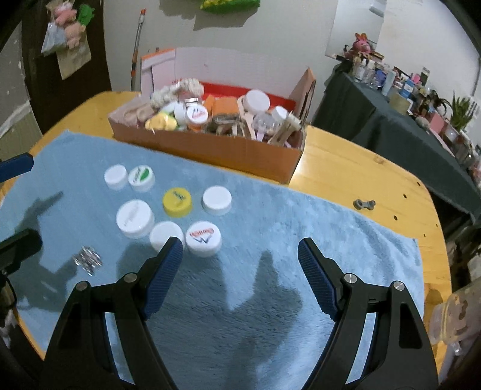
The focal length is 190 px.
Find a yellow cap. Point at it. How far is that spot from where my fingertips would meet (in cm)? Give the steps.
Where the fingertips would meet: at (240, 242), depth ≈ 12.9 cm
Yellow cap: at (177, 201), depth ≈ 17.2 cm
Ahead = object depth - fingertip depth = 17.2 - 12.9 = 4.3 cm
Right of the fingertips ≈ -6.0 cm
Down from the fingertips ≈ -2.6 cm
Straight-line distance = √(ahead² + right² + down²) = √(4.3² + (-6.0)² + (-2.6)²) = 7.8 cm
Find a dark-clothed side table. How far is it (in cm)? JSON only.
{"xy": [390, 120], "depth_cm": 39.5}
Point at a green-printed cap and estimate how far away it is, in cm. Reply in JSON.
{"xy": [141, 178], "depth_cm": 18.4}
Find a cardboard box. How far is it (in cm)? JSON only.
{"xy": [210, 150], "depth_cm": 20.5}
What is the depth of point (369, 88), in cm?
61.7
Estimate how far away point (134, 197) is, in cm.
18.3
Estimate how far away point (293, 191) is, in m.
0.210
